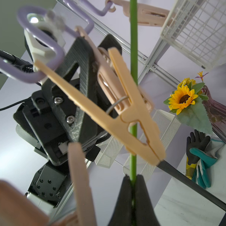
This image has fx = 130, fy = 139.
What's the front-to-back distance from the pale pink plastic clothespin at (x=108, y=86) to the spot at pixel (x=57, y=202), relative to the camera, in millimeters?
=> 163
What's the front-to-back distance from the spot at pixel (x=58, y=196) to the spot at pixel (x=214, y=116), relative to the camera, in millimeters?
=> 91
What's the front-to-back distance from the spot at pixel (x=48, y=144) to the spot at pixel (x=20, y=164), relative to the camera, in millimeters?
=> 574
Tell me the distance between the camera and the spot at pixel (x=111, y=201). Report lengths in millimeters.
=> 679
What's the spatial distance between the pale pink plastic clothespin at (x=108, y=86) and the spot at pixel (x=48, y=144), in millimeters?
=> 87
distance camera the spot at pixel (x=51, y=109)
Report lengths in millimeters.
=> 137
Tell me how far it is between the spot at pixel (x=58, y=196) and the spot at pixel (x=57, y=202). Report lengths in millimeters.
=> 17
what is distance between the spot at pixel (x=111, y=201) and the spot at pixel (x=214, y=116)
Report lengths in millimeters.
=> 622
